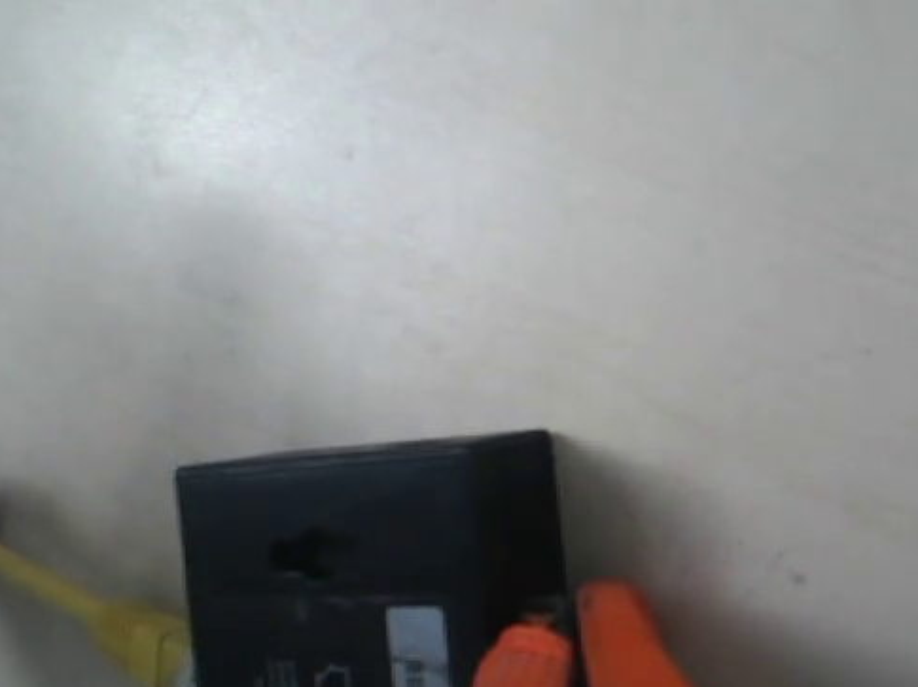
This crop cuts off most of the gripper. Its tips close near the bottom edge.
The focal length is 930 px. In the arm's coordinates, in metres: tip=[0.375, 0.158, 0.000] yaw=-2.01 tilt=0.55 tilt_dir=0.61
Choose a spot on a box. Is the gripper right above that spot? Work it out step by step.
Box: at (345, 627)
Where the gripper would land: (653, 622)
Offset right in the image ≈ -0.024 m
Offset up in the image ≈ 0.008 m
Image right, in the arm's axes = (cos(yaw), sin(yaw)) = (cos(-2.01), sin(-2.01)) = (-0.425, -0.905)
Image up, in the arm's axes = (-sin(yaw), cos(yaw)) = (0.905, -0.425)
Move = offset right × image right + offset up × image up = -0.024 × (-0.425, -0.905) + 0.008 × (0.905, -0.425) = (0.017, 0.018) m
New position = tip + move = (0.375, 0.158) + (0.017, 0.018) = (0.392, 0.176) m
Distance to move = √(0.017² + 0.018²) = 0.025 m
Lined up (within 0.02 m)? 0.025 ≥ 0.02, so no
